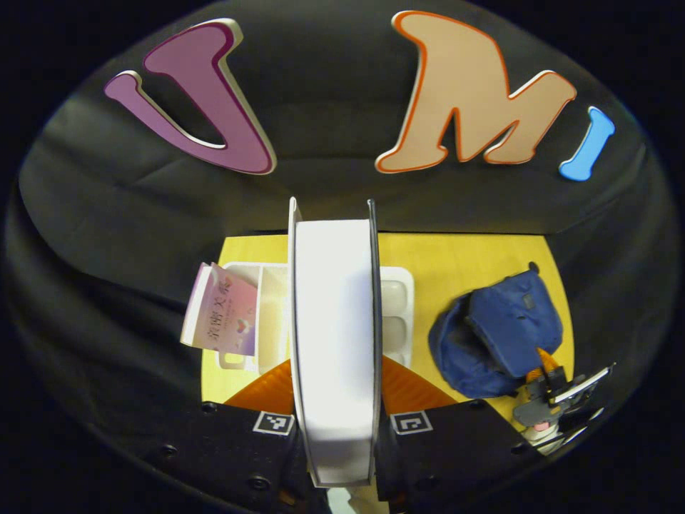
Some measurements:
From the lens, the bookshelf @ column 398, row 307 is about 370 mm away.
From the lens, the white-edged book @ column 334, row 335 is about 92 mm away.
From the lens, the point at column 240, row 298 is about 399 mm away.
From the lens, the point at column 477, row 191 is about 414 mm away.
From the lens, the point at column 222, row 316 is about 347 mm away.
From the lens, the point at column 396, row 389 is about 91 mm away.
